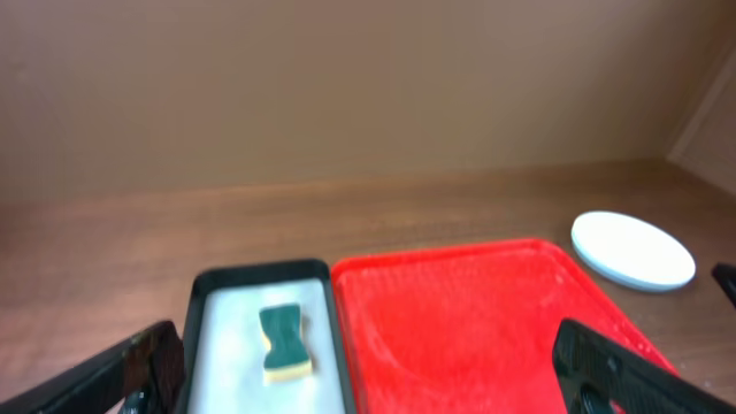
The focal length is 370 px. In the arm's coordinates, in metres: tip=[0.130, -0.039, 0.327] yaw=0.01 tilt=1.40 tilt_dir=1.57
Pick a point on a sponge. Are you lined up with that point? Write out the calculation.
Sponge: at (288, 363)
Going straight down, the gripper lands: below the picture
Offset right in the picture ≈ -0.076 m
Offset up in the picture ≈ 0.184 m
Picture right, in the arm's axes = (cos(yaw), sin(yaw)) = (cos(0.01), sin(0.01)) = (1.000, 0.010)
Picture up, in the arm's axes = (-sin(yaw), cos(yaw)) = (-0.010, 1.000)
Move = offset right × picture right + offset up × picture up = -0.076 × (1.000, 0.010) + 0.184 × (-0.010, 1.000) = (-0.078, 0.183) m
New position = tip + move = (0.130, -0.039) + (-0.078, 0.183) = (0.052, 0.144) m
Distance to move = √((-0.078)² + 0.183²) = 0.199 m
Lined up (within 0.02 m)? 0.199 ≥ 0.02, so no
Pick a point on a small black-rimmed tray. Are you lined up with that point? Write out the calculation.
Small black-rimmed tray: at (228, 389)
Going straight down, the gripper lands: below the picture
Offset right in the picture ≈ -0.142 m
Offset up in the picture ≈ 0.163 m
Picture right, in the arm's axes = (cos(yaw), sin(yaw)) = (cos(0.01), sin(0.01)) = (1.000, 0.010)
Picture up, in the arm's axes = (-sin(yaw), cos(yaw)) = (-0.010, 1.000)
Move = offset right × picture right + offset up × picture up = -0.142 × (1.000, 0.010) + 0.163 × (-0.010, 1.000) = (-0.144, 0.162) m
New position = tip + move = (0.130, -0.039) + (-0.144, 0.162) = (-0.014, 0.123) m
Distance to move = √((-0.144)² + 0.162²) = 0.217 m
Lined up (within 0.02 m)? 0.217 ≥ 0.02, so no
